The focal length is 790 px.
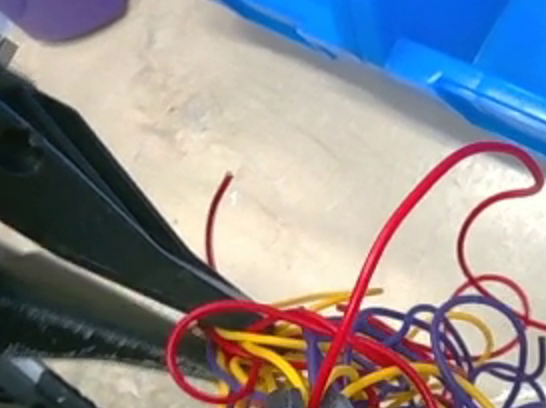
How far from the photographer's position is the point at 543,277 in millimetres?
312

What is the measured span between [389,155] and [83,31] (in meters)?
0.27

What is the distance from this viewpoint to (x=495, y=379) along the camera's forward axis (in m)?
0.31

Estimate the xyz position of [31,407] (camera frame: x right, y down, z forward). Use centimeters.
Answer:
(-14.3, 12.0, 46.1)

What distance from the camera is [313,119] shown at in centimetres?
41.2

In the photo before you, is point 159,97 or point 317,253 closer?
point 317,253

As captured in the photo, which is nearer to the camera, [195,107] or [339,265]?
[339,265]

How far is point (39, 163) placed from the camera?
146mm

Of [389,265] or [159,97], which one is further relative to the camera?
[159,97]

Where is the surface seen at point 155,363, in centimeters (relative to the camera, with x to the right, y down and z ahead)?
(-2.6, 3.5, 17.2)

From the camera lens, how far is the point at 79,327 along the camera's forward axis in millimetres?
161

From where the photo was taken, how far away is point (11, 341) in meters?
0.15

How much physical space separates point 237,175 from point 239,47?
0.08 meters

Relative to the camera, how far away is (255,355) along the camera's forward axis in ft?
0.54

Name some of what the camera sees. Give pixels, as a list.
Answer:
- cables [437,383]

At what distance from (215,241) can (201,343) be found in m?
0.26

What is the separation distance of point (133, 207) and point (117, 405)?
0.27 metres

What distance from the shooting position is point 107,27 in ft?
1.79
